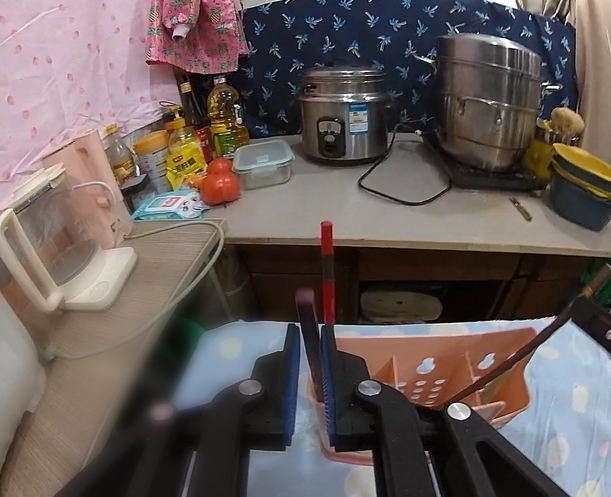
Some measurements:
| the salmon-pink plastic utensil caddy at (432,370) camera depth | 218 mm |
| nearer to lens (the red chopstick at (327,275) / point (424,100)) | The red chopstick at (327,275) |
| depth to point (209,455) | 47 mm |
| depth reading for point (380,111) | 667 mm |
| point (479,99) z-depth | 474 mm |
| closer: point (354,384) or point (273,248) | Point (354,384) |
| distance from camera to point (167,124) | 781 mm |
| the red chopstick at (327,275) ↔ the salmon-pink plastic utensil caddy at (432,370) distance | 131 mm |
